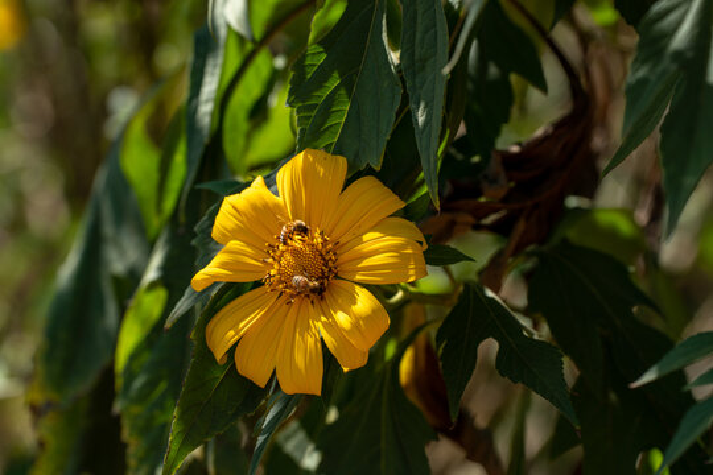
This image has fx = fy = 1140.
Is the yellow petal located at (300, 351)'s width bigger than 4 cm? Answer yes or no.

no

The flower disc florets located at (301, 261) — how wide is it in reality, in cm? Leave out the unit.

2.9

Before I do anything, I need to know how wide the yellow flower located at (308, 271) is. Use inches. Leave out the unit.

3.3

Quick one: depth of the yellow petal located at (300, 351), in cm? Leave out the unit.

41.6

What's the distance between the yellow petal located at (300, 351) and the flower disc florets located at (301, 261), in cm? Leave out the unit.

3.3

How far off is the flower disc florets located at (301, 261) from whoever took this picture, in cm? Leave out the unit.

42.2

